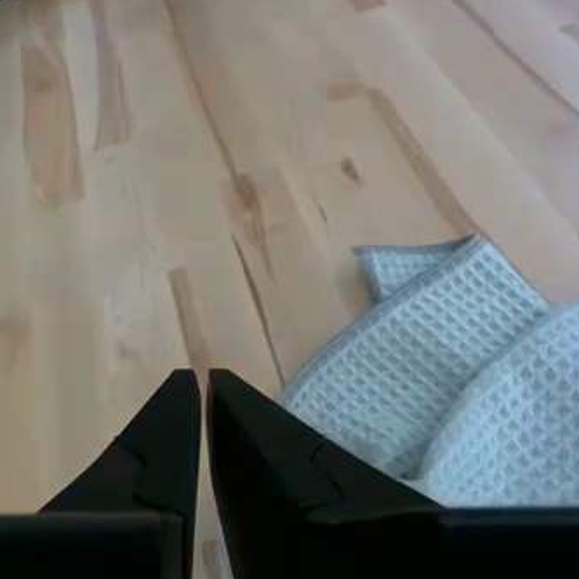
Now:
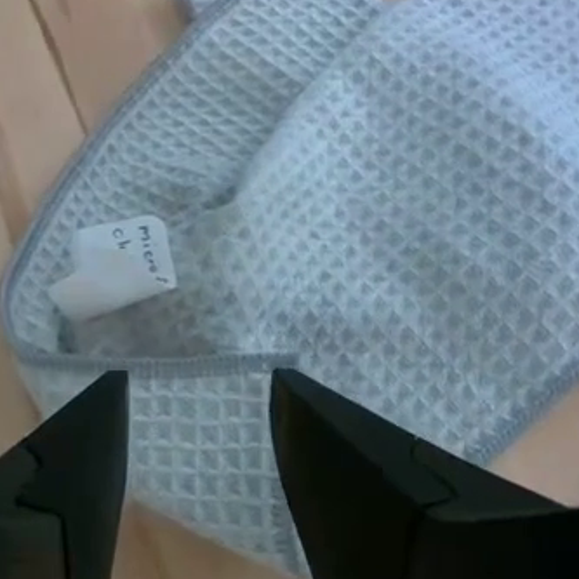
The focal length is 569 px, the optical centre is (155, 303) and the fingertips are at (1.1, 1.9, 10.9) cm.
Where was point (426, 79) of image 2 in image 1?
out of view
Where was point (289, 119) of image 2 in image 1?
[467, 403]
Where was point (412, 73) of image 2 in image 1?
[577, 378]
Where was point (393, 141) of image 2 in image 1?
[559, 435]
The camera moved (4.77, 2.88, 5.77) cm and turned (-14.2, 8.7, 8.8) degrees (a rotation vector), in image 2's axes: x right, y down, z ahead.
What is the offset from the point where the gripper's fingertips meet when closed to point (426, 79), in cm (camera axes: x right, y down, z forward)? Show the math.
Match in image 1: out of view, so can't triangulate
Depth by eye ≈ 20.7 cm
Right of the camera ≈ 10.0 cm
Down from the camera ≈ -8.3 cm
From the fingertips = (right, down, depth) − fingertips = (10.0, -8.3, 20.7) − (1.1, 1.9, 10.9) = (8.9, -10.2, 9.8) cm
Would closing now pinch that exact spot? no
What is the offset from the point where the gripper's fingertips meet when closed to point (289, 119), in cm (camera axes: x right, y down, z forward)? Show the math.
Match in image 1: (467, 403)
Lens distortion: small
With the camera's turn undone = (467, 403) rotated by (14.2, -8.7, -8.8) degrees = (362, 220)
Shift in y = 220 − 119 = 101 px
Pixels from centre = 220 − 303 = -83 px
Depth = (focal length × move down − pixels from centre × move ahead) / shift = (569 × 2.88 − (-83) × 5.77) / 101 = (1638.72 − (-478.91)) / 101 = 2117.63 / 101 = 21.0 cm
Right of the camera = (x − centre x) × depth / focal length = (289 − 155) × 21.0 / 569 = 4.9 cm
Down from the camera = (y − centre y) × depth / focal length = (119 − 303) × 21.0 / 569 = -6.8 cm
From the fingertips = (right, down, depth) − fingertips = (4.9, -6.8, 21.0) − (1.1, 1.9, 10.9) = (3.8, -8.7, 10.1) cm
Would closing now pinch that exact spot? no
